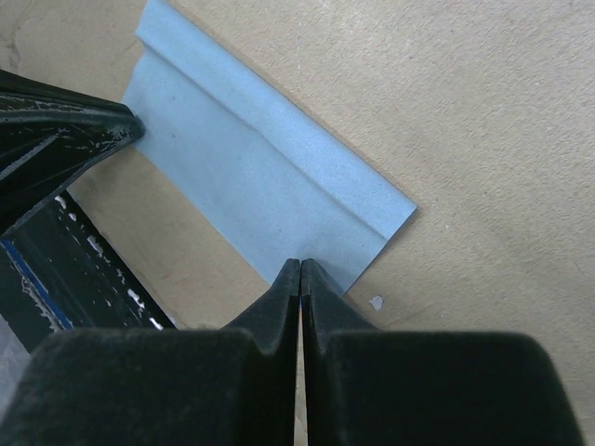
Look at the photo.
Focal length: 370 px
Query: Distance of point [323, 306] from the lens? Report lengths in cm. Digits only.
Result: 9.5
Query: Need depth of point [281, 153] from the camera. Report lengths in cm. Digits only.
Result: 14.7
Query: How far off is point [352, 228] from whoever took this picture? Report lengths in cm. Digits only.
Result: 14.1
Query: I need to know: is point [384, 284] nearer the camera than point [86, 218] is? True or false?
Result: true
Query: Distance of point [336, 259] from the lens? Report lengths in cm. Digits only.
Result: 14.7
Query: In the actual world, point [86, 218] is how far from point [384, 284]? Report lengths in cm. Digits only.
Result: 16.8
